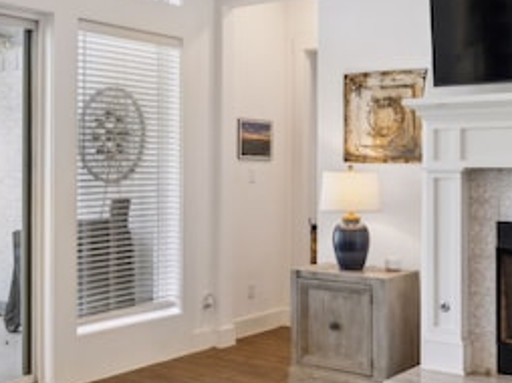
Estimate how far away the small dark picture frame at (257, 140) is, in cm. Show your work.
Opposite edges: (255, 118), (255, 161)
Physical size ≈ 34.6 cm
Size in the image = 161 − 118 = 43 px
Focal length ≈ 770 px
Depth = focal length × physical size ÷ size in the image = 770 × 34.6 ÷ 43 = 619.6 cm
